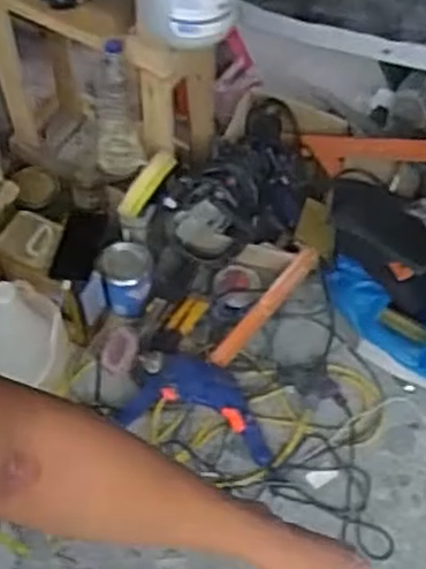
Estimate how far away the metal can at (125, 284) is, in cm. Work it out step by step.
Endpoints: (124, 240), (125, 318)
True size ~ 16.2 cm
Apparent size = sqrt((125 - 124)**2 + (318 - 240)**2) = 78 px
Focal length ~ 810 px
Distance from the camera = focal length * true size / apparent size = 810 * 16.2 / 78 = 168.2 cm
